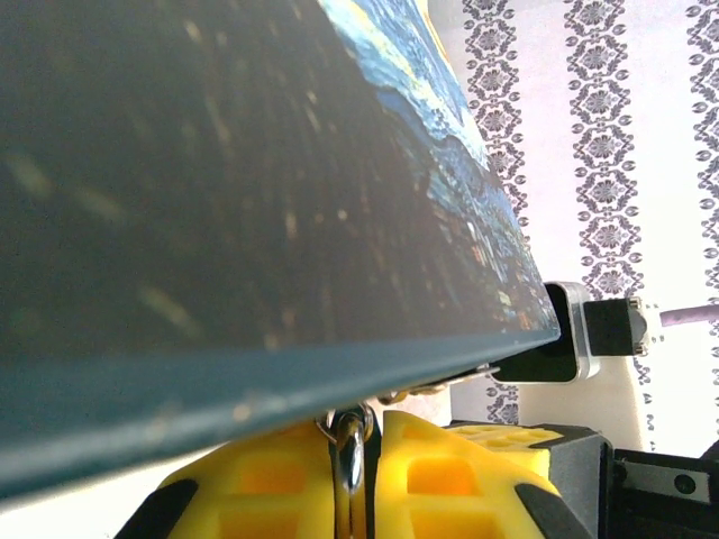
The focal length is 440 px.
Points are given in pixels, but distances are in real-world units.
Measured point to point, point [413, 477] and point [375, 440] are 9 millimeters apart.
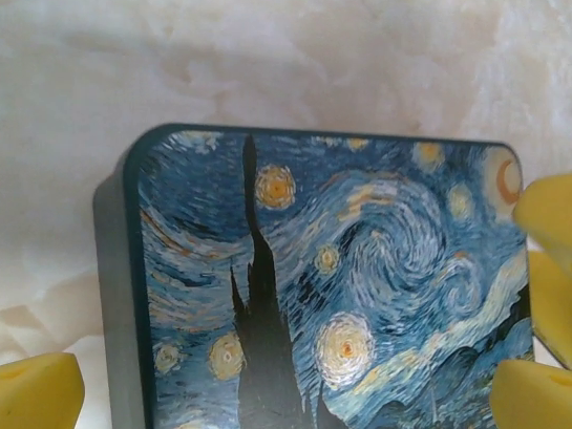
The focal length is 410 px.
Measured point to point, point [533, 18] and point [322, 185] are 347 millimeters apart.
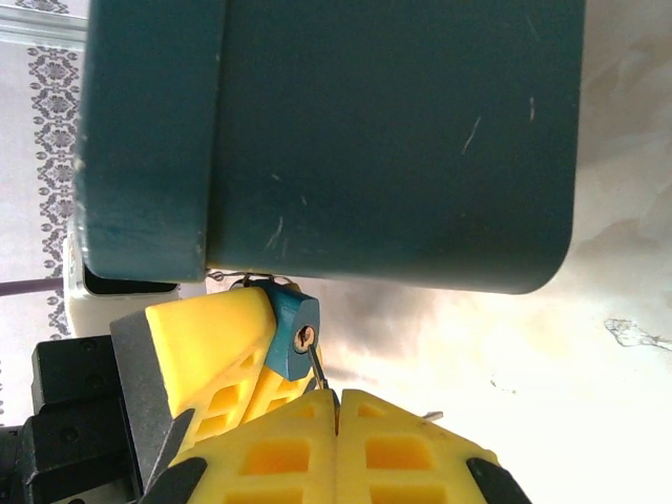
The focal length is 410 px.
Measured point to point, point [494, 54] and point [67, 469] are 170 millimeters apart.
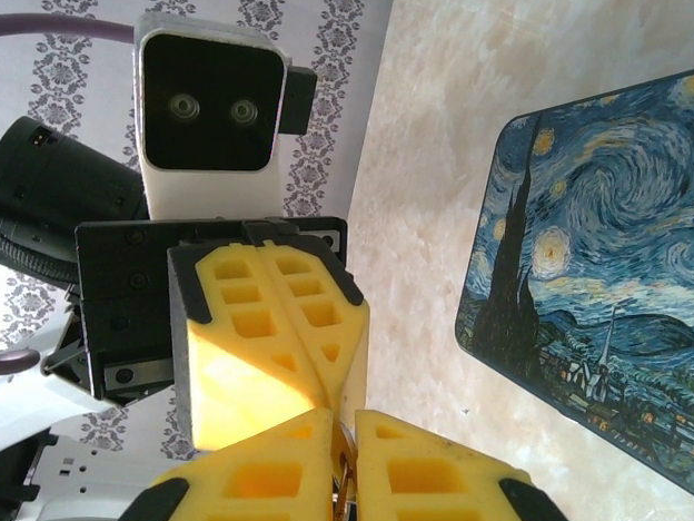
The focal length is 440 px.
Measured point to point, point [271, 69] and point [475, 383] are 289 millimeters apart.
